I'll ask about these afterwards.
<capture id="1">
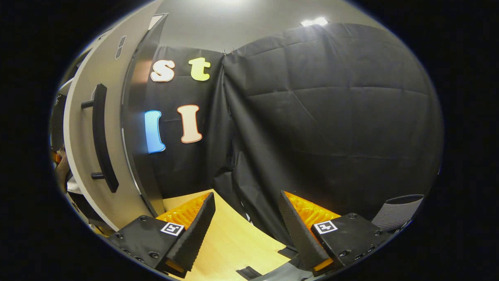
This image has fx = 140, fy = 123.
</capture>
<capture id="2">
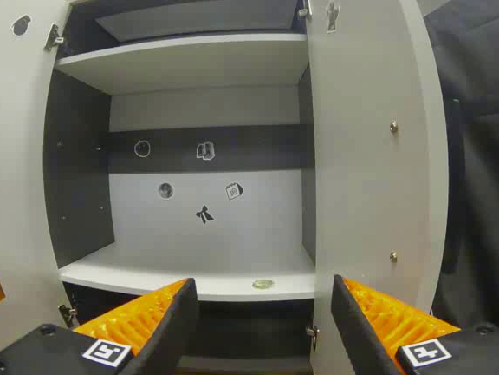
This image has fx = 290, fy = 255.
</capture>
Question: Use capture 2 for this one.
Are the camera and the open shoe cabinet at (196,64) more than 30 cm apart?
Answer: Yes

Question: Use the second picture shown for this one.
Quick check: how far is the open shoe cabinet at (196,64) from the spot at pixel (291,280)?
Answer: About 48.0 cm

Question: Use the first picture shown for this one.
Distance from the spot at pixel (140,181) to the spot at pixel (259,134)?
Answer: About 67.2 cm

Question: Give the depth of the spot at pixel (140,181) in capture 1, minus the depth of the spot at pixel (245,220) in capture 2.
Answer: -43.0 cm

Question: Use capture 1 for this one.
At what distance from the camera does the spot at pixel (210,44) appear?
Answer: About 90.4 cm

